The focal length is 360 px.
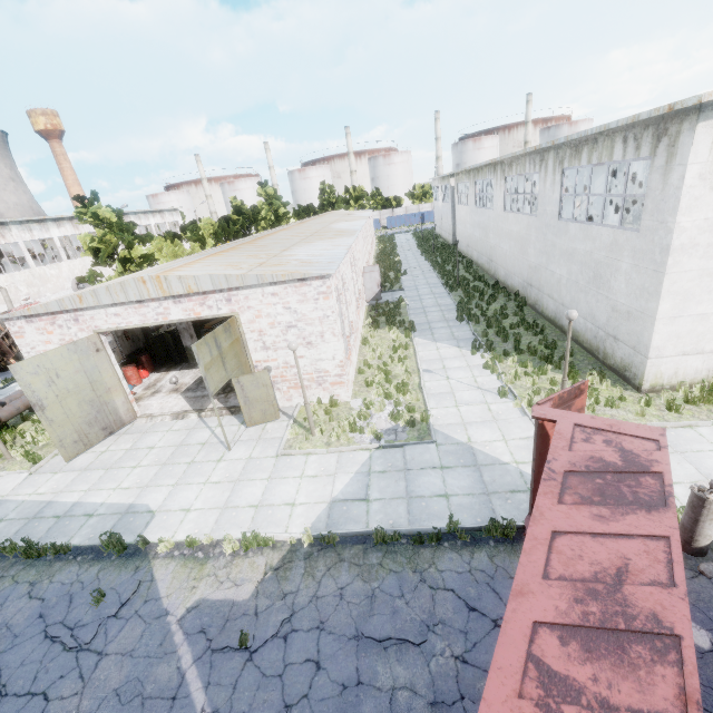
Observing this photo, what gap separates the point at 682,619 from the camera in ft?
10.9

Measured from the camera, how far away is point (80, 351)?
12.9 metres

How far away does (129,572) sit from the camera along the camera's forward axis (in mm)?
8336

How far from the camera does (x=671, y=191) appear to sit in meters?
9.54

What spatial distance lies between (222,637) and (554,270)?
18253 millimetres

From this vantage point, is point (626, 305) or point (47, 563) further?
point (626, 305)

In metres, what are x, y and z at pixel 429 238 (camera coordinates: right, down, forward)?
(10.28, -16.56, 50.22)

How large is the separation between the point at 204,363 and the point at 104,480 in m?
5.31

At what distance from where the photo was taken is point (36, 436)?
48.9ft

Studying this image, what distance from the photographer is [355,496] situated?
9.39 meters

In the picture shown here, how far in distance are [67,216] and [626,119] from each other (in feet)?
168

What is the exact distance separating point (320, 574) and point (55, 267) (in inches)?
1837

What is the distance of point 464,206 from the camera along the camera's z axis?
34.8m

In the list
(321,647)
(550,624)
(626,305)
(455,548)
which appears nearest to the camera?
(550,624)

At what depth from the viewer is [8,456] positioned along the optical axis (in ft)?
44.6

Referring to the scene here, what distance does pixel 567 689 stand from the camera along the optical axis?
9.93ft

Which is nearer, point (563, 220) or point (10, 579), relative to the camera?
point (10, 579)

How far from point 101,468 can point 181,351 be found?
1032 cm

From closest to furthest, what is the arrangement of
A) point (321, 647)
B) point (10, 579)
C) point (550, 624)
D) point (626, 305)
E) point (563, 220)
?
point (550, 624) < point (321, 647) < point (10, 579) < point (626, 305) < point (563, 220)

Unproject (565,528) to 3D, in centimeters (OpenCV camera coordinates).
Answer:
(253, 209, 432)

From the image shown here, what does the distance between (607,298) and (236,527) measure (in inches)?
561

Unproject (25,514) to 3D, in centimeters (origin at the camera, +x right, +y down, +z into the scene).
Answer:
(-994, 473, 1070)

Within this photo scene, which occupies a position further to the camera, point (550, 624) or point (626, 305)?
point (626, 305)
